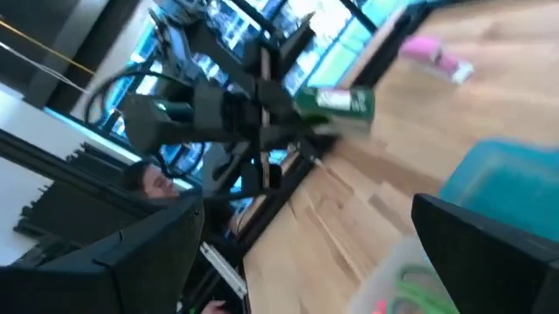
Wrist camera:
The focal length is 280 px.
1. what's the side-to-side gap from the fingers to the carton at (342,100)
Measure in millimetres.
Compared with the fingertips, the carton at (342,100) sits off to the side by 48 millimetres right.
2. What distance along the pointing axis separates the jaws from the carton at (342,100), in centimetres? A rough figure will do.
Depth-wise, along the approach, the carton at (342,100) lies in front of the fingers by 20 centimetres.
